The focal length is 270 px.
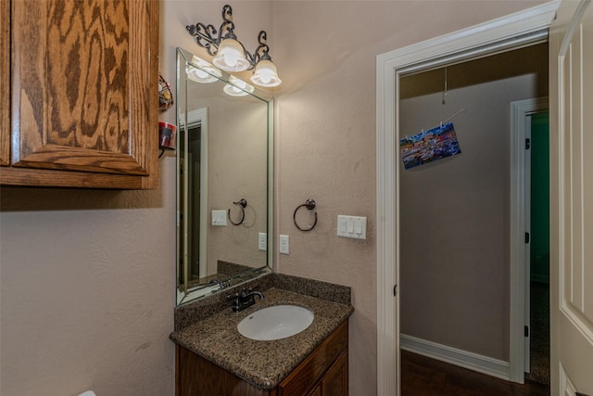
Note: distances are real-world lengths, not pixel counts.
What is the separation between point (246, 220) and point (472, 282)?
1914mm

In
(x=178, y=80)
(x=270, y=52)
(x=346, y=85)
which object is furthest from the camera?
(x=270, y=52)

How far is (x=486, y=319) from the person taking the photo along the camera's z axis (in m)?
2.13

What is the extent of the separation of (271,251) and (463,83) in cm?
207

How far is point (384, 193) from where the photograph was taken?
1.31m

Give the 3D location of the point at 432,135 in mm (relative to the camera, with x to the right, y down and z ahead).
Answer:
(1180, -540, 2336)

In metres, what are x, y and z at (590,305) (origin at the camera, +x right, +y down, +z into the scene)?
(0.77, 0.28, 0.70)

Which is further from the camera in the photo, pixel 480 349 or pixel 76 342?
pixel 480 349

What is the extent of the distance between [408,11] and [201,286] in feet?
5.31

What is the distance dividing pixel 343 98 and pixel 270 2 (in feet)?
2.78

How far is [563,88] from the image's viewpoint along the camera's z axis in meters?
0.87

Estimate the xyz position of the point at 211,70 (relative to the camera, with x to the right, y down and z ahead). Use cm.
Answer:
(-42, -62, 132)

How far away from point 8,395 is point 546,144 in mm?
4931

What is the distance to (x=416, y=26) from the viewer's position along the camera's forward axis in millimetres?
1245

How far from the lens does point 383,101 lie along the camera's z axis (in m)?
1.30

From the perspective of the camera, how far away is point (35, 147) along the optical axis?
0.55 m

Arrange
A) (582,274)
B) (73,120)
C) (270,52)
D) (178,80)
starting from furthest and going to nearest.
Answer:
(270,52)
(178,80)
(582,274)
(73,120)

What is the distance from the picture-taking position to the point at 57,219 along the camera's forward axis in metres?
0.82

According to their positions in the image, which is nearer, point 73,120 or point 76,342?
point 73,120

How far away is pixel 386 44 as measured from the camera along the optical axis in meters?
1.31

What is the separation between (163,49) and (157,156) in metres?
0.61

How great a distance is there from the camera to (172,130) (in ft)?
3.43

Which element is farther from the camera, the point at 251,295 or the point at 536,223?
the point at 536,223
